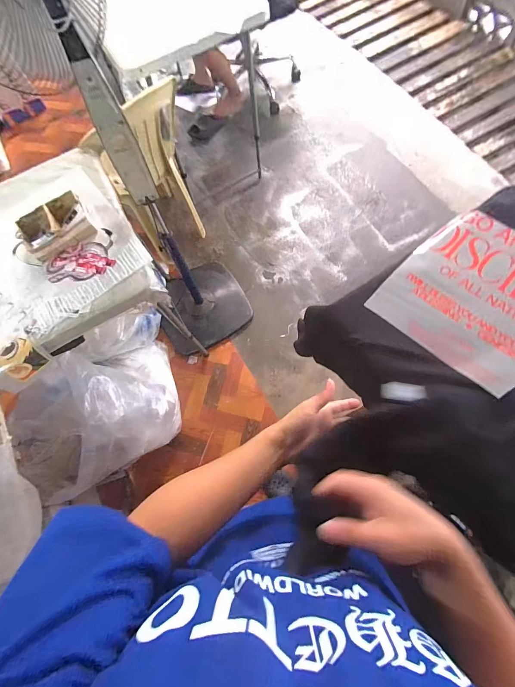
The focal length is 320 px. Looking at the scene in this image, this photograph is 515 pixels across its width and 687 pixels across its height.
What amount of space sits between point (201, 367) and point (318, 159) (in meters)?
1.506

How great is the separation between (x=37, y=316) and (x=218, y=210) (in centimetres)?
139.1

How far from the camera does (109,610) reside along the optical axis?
10.04 inches

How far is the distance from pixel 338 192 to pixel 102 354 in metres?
1.585

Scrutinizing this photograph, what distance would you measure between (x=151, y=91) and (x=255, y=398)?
1.247m

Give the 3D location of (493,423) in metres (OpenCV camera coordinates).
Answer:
(0.439, 0.149, 0.589)

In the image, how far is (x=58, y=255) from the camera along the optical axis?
2.863ft

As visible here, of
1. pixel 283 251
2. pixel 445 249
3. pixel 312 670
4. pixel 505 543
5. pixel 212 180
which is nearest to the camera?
pixel 312 670

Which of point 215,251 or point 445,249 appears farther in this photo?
point 215,251

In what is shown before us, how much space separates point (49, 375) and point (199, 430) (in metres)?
0.643

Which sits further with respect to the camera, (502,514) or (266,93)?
(266,93)

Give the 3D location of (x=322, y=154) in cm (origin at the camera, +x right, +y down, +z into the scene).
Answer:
(41.3, -120.3, 201.1)

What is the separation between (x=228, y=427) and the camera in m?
1.468

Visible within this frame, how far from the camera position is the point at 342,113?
216.2 centimetres

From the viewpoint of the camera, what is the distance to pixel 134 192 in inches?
35.66

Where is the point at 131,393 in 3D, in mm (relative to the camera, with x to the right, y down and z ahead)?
(-431, 171, 1076)

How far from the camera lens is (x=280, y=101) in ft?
7.570

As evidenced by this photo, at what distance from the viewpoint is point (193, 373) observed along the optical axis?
1.514 metres

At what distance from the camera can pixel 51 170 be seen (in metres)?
1.016

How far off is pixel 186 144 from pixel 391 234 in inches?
59.00

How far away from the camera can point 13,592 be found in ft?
0.848

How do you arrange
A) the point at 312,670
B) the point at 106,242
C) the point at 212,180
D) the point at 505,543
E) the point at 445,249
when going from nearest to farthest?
1. the point at 312,670
2. the point at 505,543
3. the point at 445,249
4. the point at 106,242
5. the point at 212,180
